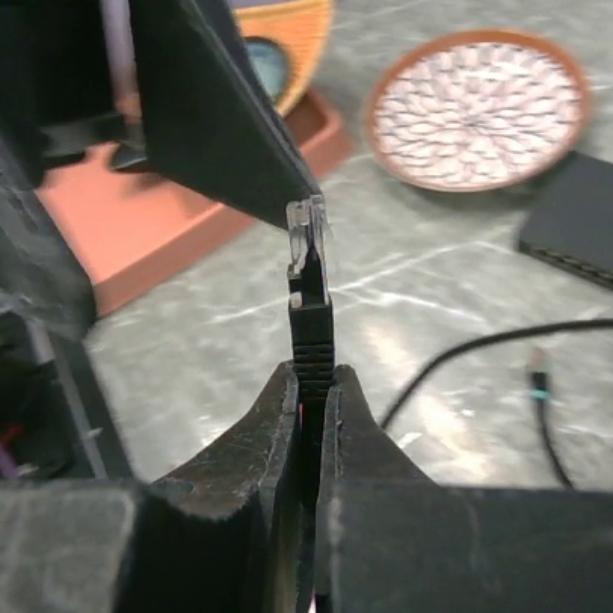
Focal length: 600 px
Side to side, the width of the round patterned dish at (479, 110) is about 20.5 cm.
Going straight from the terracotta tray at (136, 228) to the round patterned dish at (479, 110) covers 36.7 cm.
